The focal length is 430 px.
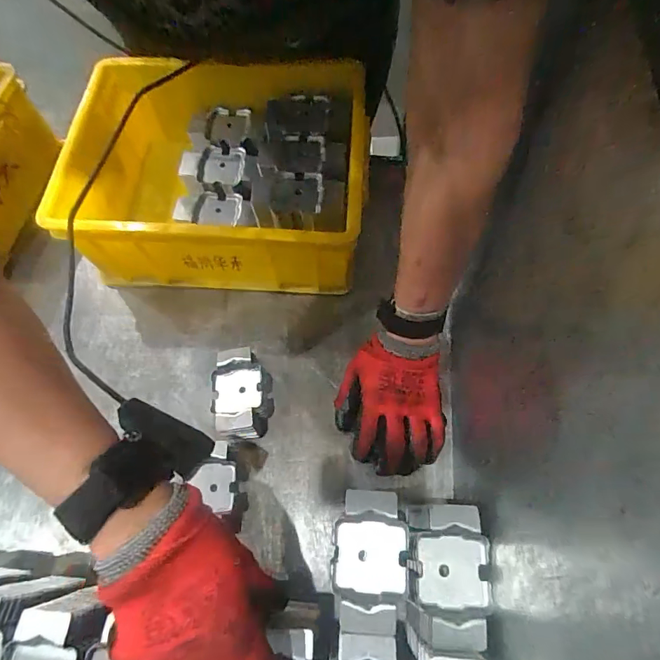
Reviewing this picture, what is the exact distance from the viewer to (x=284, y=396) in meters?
0.49

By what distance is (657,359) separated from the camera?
0.16 meters

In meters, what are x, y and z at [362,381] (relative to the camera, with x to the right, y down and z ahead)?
(0.035, 0.055, 0.458)

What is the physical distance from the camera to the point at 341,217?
479 mm

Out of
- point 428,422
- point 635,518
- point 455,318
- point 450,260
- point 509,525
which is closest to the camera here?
point 635,518

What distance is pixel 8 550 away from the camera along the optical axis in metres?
0.43

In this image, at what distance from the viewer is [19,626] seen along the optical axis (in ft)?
0.96

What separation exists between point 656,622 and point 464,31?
281 millimetres

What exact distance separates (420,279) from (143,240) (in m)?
0.29

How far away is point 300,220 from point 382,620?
37.7 centimetres

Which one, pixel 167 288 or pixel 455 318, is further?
pixel 167 288

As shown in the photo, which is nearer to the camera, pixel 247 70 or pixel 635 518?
pixel 635 518

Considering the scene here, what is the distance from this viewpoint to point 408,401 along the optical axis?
1.451 ft

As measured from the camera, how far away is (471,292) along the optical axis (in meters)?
0.44

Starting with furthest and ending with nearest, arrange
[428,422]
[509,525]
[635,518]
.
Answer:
[428,422], [509,525], [635,518]

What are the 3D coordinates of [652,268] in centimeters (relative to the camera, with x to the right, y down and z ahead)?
(12.6, -2.4, 16.9)

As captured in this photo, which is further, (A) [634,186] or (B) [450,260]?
(B) [450,260]

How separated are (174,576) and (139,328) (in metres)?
0.34

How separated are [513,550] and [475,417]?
0.14m

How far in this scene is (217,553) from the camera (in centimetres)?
26.2

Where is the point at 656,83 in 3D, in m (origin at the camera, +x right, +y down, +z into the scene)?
(0.131, -0.099, 0.173)

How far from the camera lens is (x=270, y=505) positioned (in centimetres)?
44.4

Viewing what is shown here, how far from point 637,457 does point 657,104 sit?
0.461 feet
